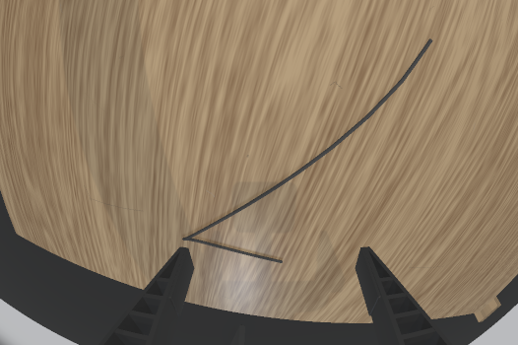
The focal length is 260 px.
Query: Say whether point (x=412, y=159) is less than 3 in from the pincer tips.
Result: nope
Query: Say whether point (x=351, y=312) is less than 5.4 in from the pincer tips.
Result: nope
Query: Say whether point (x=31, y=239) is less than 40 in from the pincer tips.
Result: yep
